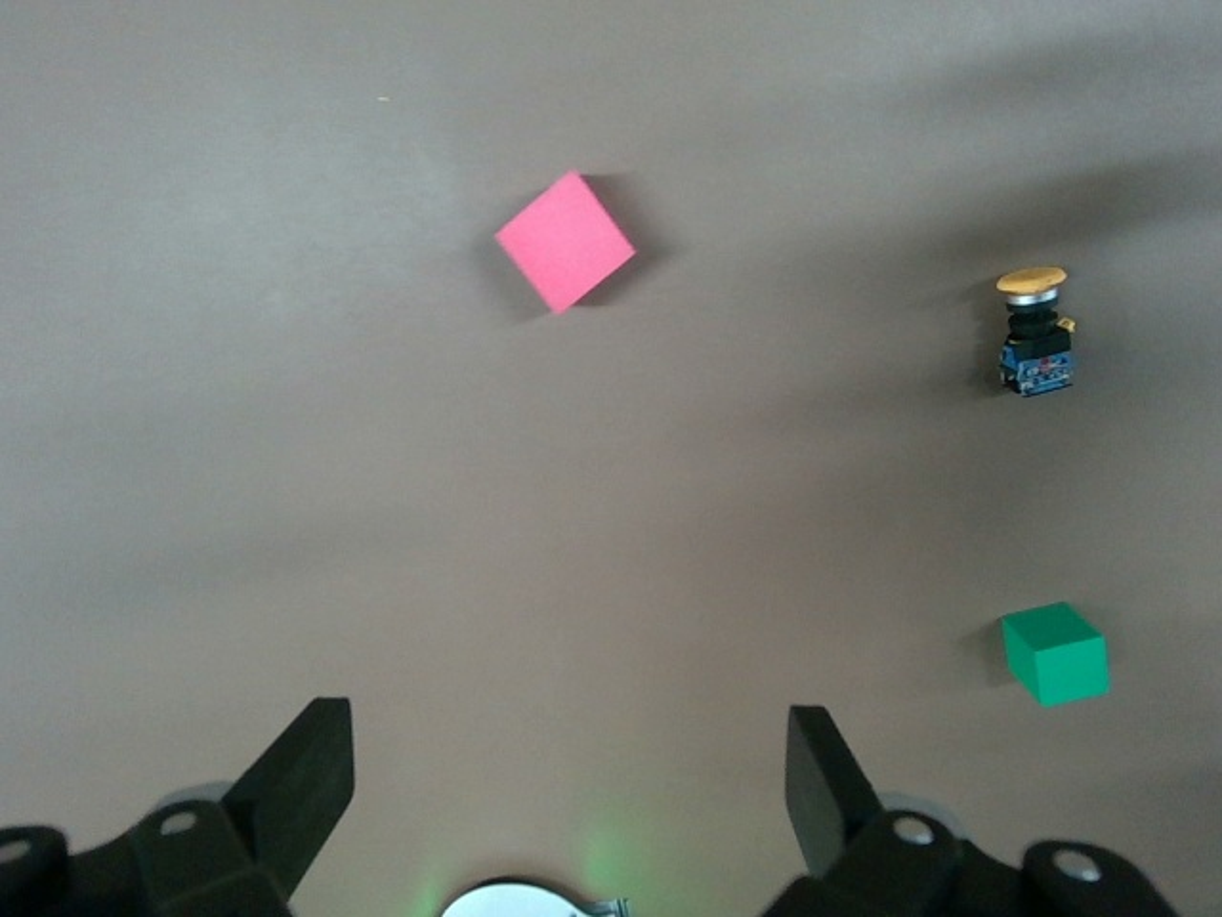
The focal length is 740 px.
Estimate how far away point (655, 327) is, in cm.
50.4
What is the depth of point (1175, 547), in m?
0.55
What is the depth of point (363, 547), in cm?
55.9
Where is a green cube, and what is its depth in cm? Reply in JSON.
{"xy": [1054, 650], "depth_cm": 52.1}
